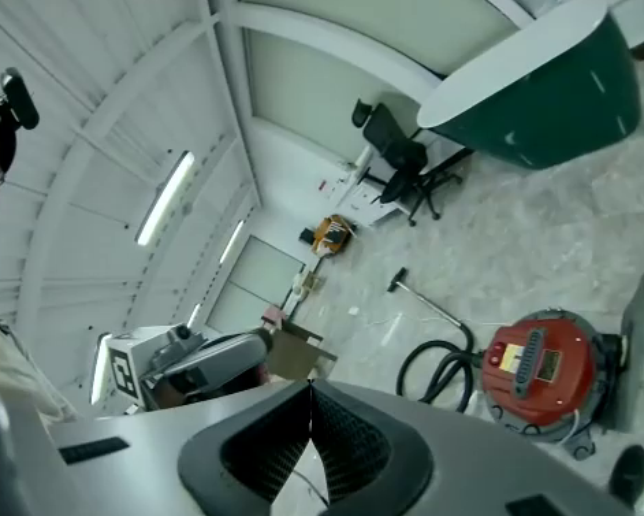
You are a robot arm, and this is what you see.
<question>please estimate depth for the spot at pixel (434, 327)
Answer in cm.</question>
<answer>The depth is 115.3cm.</answer>
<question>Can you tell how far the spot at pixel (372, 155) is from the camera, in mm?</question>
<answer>2279mm from the camera.</answer>
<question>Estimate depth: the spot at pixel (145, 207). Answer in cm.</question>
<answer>That's 205.7cm.</answer>
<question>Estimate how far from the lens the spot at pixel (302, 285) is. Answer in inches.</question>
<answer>I'd say 197.3in.</answer>
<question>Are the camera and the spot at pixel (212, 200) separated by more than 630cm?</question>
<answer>No.</answer>
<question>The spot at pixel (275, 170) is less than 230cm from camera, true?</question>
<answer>No.</answer>
